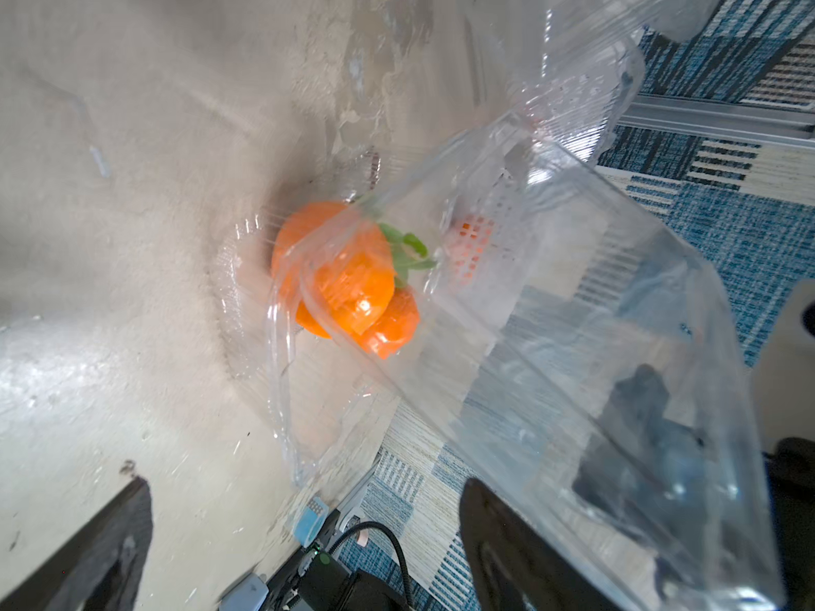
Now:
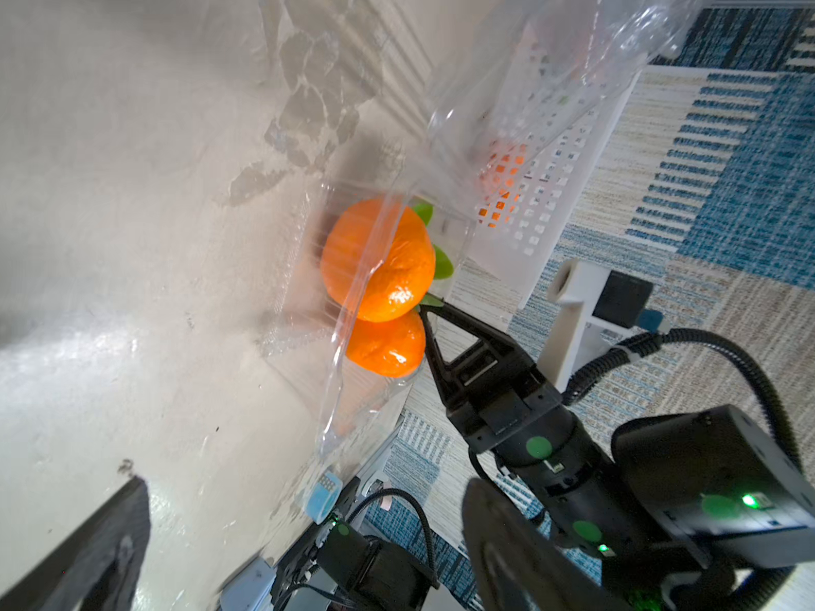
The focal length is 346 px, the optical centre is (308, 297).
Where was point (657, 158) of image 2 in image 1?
[596, 237]
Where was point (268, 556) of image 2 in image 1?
[262, 572]
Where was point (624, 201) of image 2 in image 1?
[571, 270]
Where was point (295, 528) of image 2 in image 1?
[284, 549]
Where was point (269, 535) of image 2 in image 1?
[263, 552]
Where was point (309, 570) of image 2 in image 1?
[289, 602]
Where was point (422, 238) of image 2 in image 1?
moved
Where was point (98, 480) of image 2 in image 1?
[166, 463]
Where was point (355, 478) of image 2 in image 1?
[336, 510]
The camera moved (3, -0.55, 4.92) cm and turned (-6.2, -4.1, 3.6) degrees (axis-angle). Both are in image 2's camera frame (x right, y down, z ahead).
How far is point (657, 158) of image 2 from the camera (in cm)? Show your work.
Match in image 1: (596, 237)
Lens distortion: small, but non-square pixels can throw off triangulation
Depth ≈ 46.8 cm
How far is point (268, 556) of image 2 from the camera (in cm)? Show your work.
Match in image 1: (262, 572)
Lens distortion: small, but non-square pixels can throw off triangulation
Depth ≈ 35.4 cm
